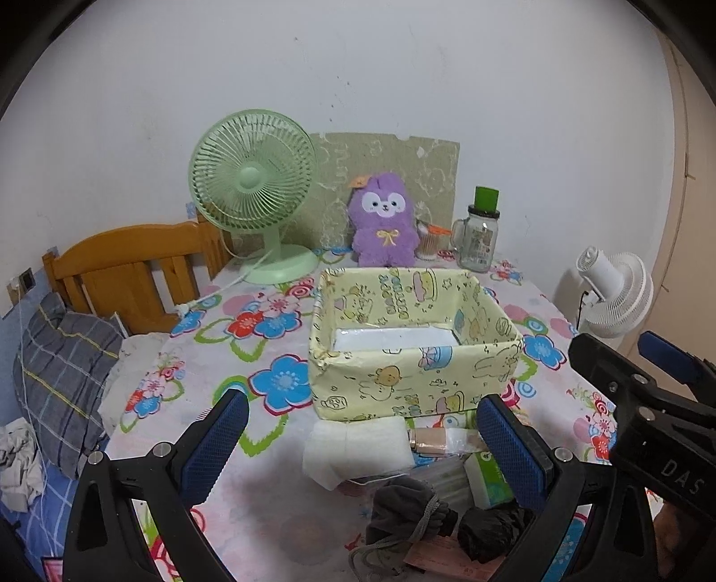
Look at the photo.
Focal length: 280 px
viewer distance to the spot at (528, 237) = 67.5 centimeters
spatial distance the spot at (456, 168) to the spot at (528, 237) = 30.4 centimeters
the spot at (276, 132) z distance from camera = 34.4 centimeters
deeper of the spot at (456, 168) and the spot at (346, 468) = the spot at (456, 168)
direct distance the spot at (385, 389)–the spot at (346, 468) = 7.5 centimeters
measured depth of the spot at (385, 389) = 23.0 centimeters
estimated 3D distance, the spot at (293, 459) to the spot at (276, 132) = 43.7 centimeters
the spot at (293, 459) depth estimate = 22.9 centimeters
